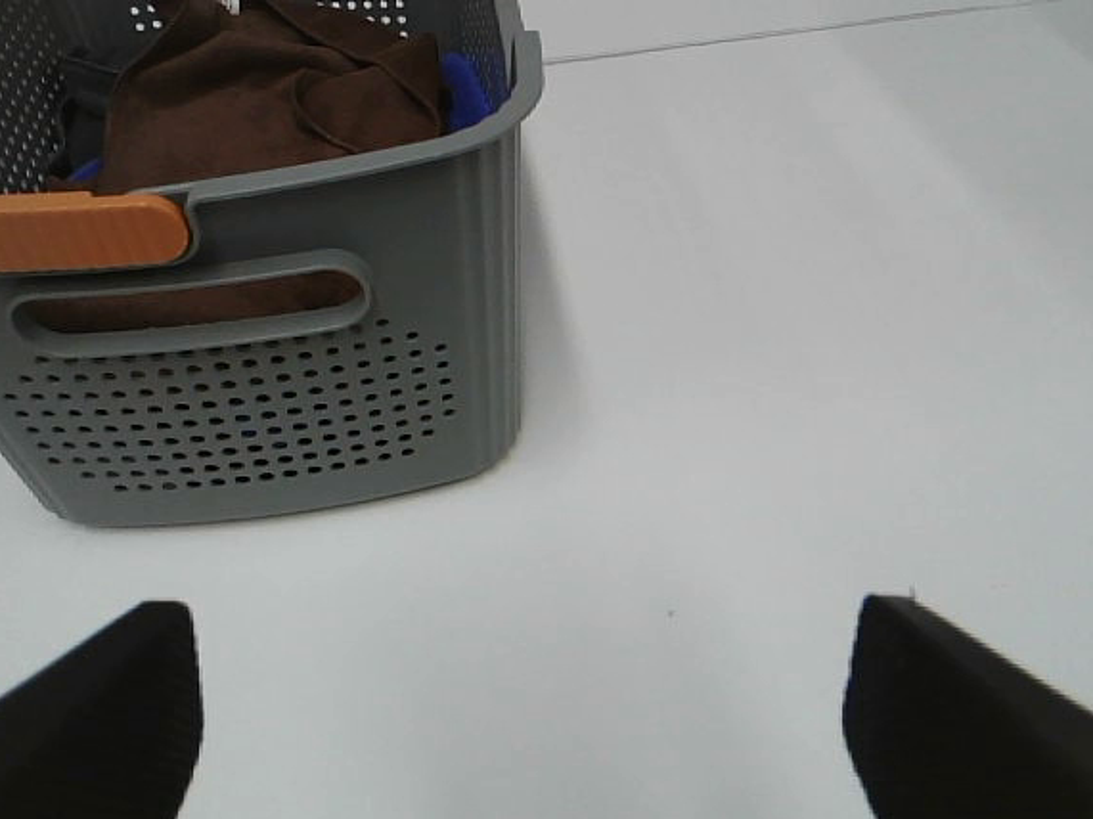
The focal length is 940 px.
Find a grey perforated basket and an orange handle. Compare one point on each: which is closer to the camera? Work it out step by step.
Grey perforated basket: at (278, 412), depth ≈ 37.8 cm
Orange handle: at (50, 230), depth ≈ 28.5 cm
Comparison: 28.5 < 37.8
Answer: orange handle
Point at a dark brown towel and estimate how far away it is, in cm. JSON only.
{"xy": [270, 94], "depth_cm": 49.9}
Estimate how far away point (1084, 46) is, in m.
0.695
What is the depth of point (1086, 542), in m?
0.418
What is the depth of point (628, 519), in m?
0.433
